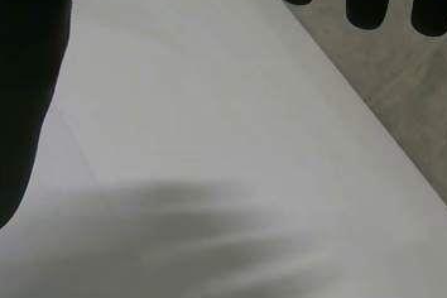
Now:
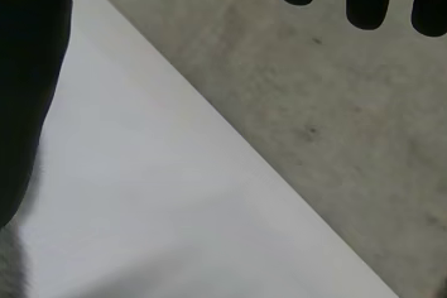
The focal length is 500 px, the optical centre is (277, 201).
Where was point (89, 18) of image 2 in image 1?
[298, 52]
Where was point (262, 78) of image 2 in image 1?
out of view
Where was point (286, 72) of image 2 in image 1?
out of view
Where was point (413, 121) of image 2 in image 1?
out of view
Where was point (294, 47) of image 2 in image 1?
out of view
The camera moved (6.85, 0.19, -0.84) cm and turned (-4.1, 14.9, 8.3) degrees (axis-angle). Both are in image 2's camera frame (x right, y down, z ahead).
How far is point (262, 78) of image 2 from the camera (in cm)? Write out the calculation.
Same point in image 1: out of view, so can't triangulate
Estimated depth ≈ 69.6 cm
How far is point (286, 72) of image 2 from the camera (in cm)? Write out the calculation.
Same point in image 1: out of view, so can't triangulate
Estimated depth ≈ 68.5 cm
